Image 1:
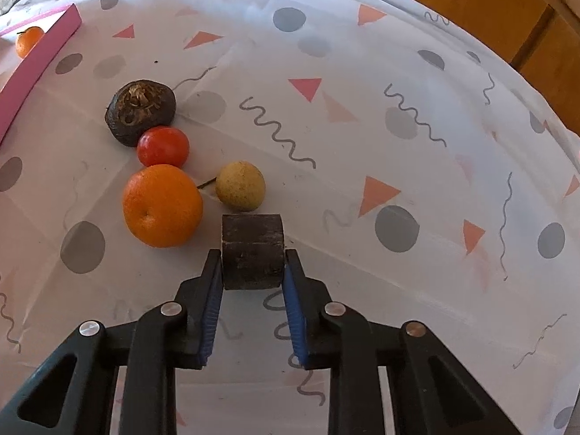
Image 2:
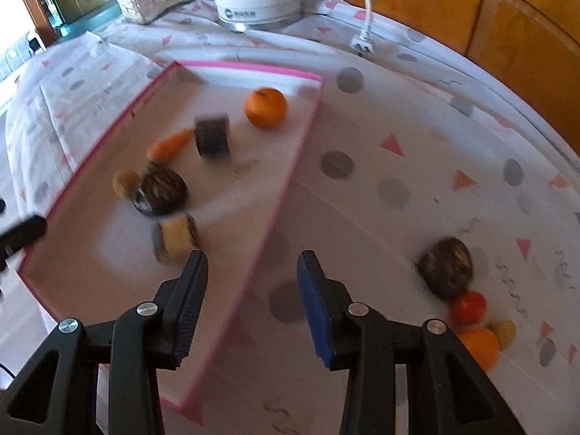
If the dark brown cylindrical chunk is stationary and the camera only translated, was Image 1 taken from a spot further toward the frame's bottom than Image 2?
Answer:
no
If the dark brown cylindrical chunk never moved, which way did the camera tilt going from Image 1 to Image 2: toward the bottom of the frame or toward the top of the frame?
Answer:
toward the bottom of the frame
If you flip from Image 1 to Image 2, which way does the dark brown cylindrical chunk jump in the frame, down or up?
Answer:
up
